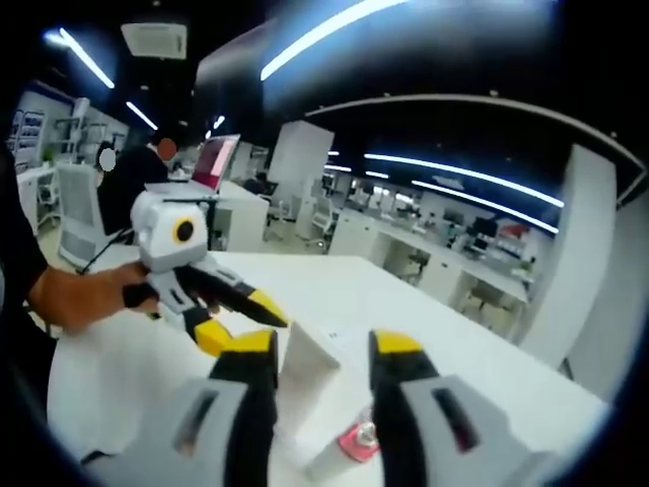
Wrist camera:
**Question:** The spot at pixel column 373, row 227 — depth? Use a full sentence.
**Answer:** The spot at pixel column 373, row 227 has a depth from the camera of 2.76 m.

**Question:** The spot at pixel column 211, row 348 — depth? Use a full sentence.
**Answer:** The spot at pixel column 211, row 348 has a depth from the camera of 0.14 m.

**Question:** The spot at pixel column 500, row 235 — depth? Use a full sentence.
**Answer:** The spot at pixel column 500, row 235 has a depth from the camera of 3.69 m.

